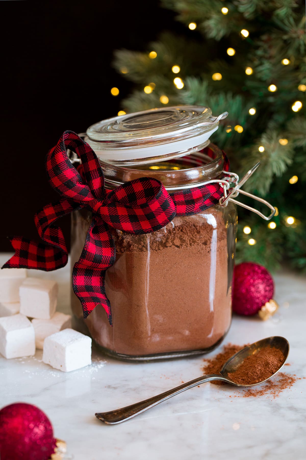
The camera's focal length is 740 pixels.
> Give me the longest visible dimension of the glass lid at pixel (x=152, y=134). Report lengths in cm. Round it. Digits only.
9
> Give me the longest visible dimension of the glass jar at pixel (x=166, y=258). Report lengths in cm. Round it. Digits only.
16
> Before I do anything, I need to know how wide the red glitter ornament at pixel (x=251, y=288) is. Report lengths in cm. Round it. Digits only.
4
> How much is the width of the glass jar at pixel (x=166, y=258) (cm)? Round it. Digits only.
10
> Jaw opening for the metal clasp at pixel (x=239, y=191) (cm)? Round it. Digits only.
4
